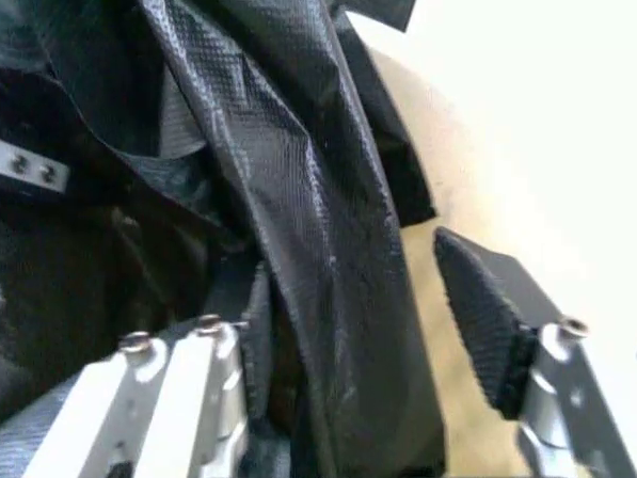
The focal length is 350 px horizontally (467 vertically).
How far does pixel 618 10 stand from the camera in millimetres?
350

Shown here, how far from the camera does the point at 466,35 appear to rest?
0.39m

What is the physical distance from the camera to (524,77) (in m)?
0.39

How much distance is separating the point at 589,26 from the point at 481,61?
0.339ft

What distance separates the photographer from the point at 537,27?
0.37m

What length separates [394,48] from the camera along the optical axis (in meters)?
0.41

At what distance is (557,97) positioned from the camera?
0.38 meters

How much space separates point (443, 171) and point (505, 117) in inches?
3.17

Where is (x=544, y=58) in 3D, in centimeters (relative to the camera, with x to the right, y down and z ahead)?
(24.8, -14.9, 37.9)

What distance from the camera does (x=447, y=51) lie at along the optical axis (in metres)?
0.40

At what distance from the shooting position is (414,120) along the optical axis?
431 millimetres

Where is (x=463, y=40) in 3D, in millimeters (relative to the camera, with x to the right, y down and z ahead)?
(165, -170, 395)

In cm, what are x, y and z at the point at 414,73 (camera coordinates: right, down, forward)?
(11.4, -14.9, 41.7)

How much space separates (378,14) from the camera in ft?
1.31
